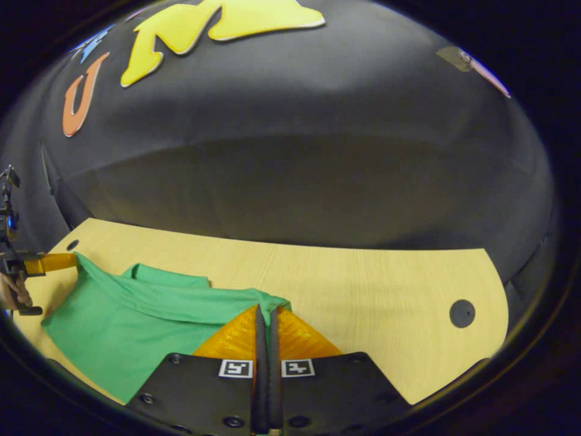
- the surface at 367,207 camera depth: 0.242 meters
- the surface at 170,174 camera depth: 0.250 meters
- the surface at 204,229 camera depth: 0.319 meters
